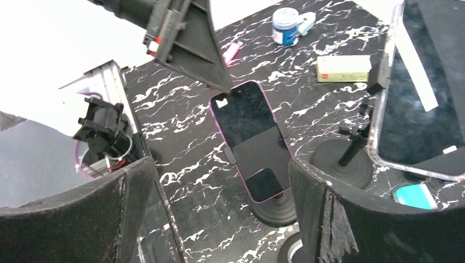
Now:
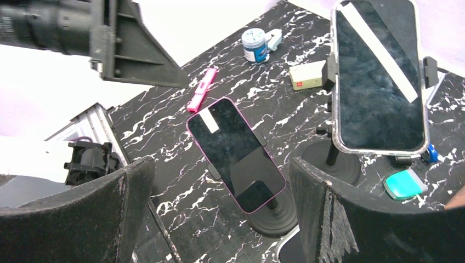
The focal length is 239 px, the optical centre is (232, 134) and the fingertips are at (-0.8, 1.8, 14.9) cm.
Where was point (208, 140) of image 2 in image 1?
[229, 122]
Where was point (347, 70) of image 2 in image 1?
[400, 77]
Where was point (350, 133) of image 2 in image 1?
[388, 145]
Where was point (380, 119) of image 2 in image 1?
[425, 136]
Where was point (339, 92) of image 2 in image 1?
[386, 99]
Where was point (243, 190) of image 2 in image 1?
[251, 176]
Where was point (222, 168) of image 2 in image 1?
[238, 153]
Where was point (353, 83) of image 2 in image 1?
[403, 92]
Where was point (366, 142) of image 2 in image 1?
[403, 158]
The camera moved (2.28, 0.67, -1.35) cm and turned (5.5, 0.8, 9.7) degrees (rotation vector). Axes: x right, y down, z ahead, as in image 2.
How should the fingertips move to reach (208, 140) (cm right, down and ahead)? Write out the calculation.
Same point in image 1: (229, 122)
Lens distortion: small
Without the rotation = (229, 122) rotated by (-5.5, -0.8, -9.7) degrees = (226, 146)
Shift in x = 226 - 208 = 18 px
Pixels from centre = 226 - 232 = -6 px
Depth = (focal length * move right - pixels from centre * move ahead) / shift = (239 * 2.28 - (-6) * (-1.35)) / 18 = (544.92 - 8.1) / 18 = 536.82 / 18 = 29.8 cm
Right of the camera = (x - centre x) * depth / focal length = (208 - 232) * 29.8 / 239 = -3.0 cm
Down from the camera = (y - centre y) * depth / focal length = (140 - 134) * 29.8 / 239 = 0.7 cm
From the fingertips = (right, down, depth) - fingertips = (-3.0, 0.7, 29.8) - (-0.8, 1.8, 14.9) = (-2.2, -1.1, 14.9) cm
Between the fingers? no
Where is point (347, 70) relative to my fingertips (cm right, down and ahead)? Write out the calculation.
Same point in image 1: (400, 77)
Lens distortion: small
Without the rotation = (400, 77) rotated by (-5.5, -0.8, -9.7) degrees = (382, 75)
Shift in x = 382 - 347 = 35 px
Pixels from centre = 382 - 232 = 150 px
Depth = (focal length * move right - pixels from centre * move ahead) / shift = (239 * 2.28 - 150 * (-1.35)) / 35 = (544.92 - (-202.5)) / 35 = 747.42 / 35 = 21.4 cm
Right of the camera ≈ 10.4 cm
Down from the camera ≈ -5.7 cm
From the fingertips = (right, down, depth) - fingertips = (10.4, -5.7, 21.4) - (-0.8, 1.8, 14.9) = (11.2, -7.5, 6.5) cm
Between the fingers? no
